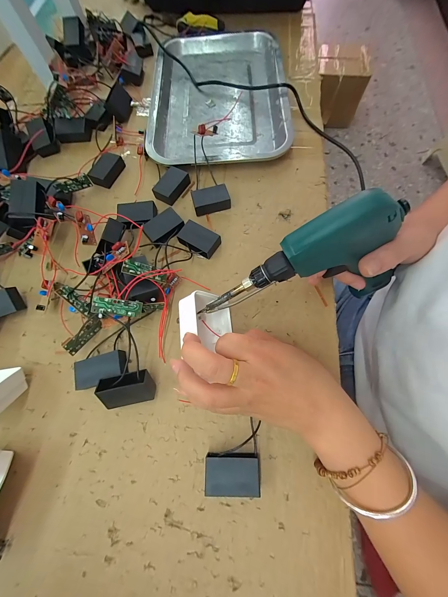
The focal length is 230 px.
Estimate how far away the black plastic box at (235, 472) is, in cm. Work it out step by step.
Edge pixels: (205, 475), (260, 475)
Actual size ≈ 5.0 cm
Apparent size = 260 − 205 = 55 px
Depth = focal length × actual size / apparent size = 230 × 5.0 / 55 = 20.9 cm
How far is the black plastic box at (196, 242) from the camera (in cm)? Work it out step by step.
Edge pixels: (180, 229), (216, 249)
Actual size ≈ 5.2 cm
Apparent size = √((216 − 180)² + (249 − 229)²) = 41 px
Depth = focal length × actual size / apparent size = 230 × 5.2 / 41 = 29.2 cm
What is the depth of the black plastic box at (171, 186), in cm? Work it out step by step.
Edge pixels: (183, 170), (159, 200)
Actual size ≈ 5.3 cm
Apparent size = √((183 − 159)² + (200 − 170)²) = 38 px
Depth = focal length × actual size / apparent size = 230 × 5.3 / 38 = 32.1 cm
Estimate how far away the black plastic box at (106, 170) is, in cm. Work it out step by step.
Edge pixels: (117, 154), (95, 184)
Actual size ≈ 5.3 cm
Apparent size = √((117 − 95)² + (184 − 154)²) = 37 px
Depth = focal length × actual size / apparent size = 230 × 5.3 / 37 = 32.9 cm
